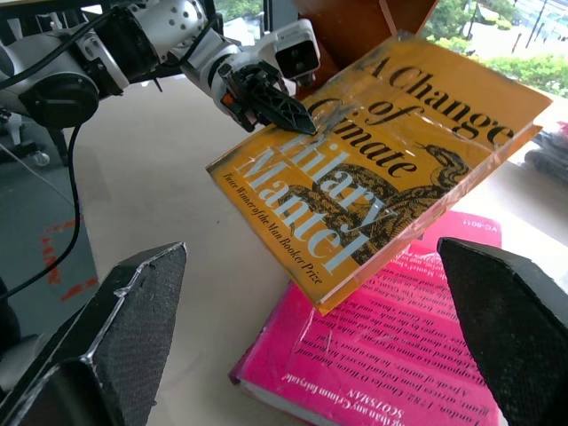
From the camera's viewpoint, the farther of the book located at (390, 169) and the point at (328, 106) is the point at (328, 106).
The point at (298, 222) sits 235 mm from the camera.
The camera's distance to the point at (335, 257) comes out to 211 mm.
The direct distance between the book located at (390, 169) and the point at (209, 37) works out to 237 mm.
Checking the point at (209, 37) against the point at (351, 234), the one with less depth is the point at (351, 234).
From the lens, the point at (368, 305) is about 262 mm away.
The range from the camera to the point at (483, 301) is 79 mm.
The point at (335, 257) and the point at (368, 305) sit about 75 mm from each other.
